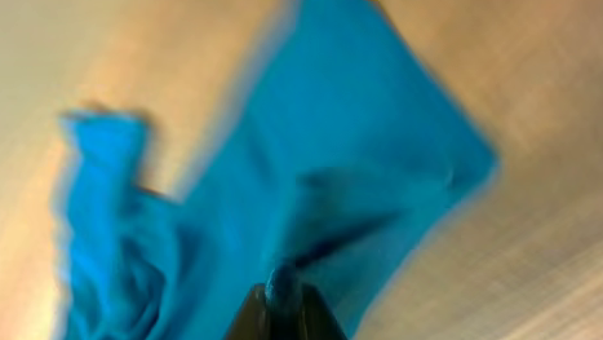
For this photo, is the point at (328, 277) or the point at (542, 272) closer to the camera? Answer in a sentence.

Pretty sure it's the point at (542, 272).

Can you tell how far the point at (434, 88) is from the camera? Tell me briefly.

0.301 m, roughly.

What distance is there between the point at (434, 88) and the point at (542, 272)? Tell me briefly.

About 0.138 m apart.

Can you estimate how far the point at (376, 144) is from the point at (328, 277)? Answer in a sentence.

They're about 0.112 m apart.

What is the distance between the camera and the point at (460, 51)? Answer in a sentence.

I'd estimate 0.296 m.

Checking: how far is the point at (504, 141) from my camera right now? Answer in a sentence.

Its depth is about 0.280 m.

